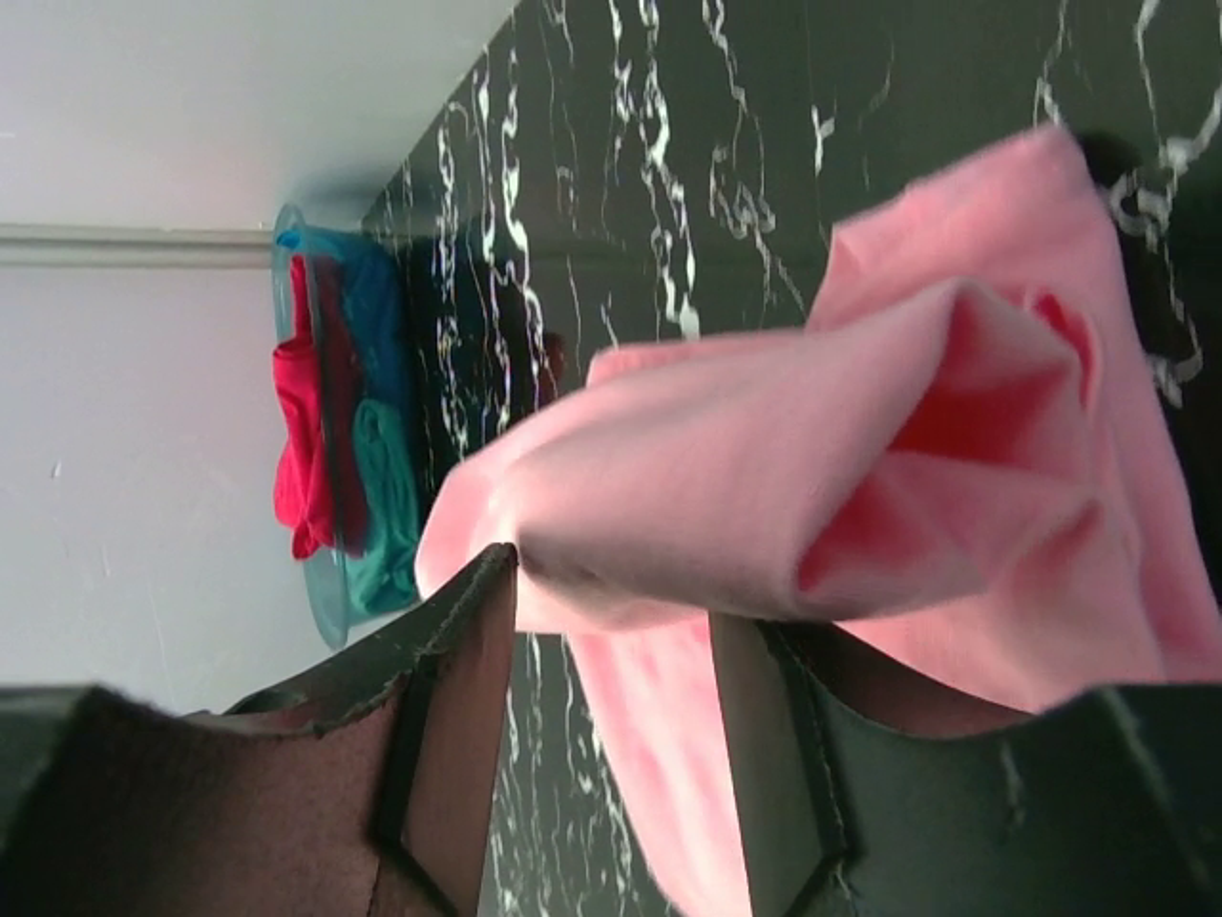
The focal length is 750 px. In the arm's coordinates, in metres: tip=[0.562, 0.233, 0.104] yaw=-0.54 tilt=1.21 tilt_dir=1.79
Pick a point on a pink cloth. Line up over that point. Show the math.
Pink cloth: pixel (936, 469)
Going straight down, the gripper lands at: (609, 564)
Error right in the image ≈ 0.044 m
Error up in the image ≈ 0.020 m
Image right, in the arm's axes = (cos(yaw), sin(yaw)) = (cos(-0.54), sin(-0.54)) = (0.858, -0.514)
Image up, in the arm's axes = (-sin(yaw), cos(yaw)) = (0.514, 0.858)
Move = error right · image right + error up · image up = 0.044 · (0.858, -0.514) + 0.020 · (0.514, 0.858) = (0.048, -0.005) m
Target = tip + move = (0.562, 0.233) + (0.048, -0.005) = (0.610, 0.228) m
Distance to move = √(0.048² + (-0.005)²) = 0.048 m
Lined up already (within 0.02 m)? 0.048 ≥ 0.02, so no
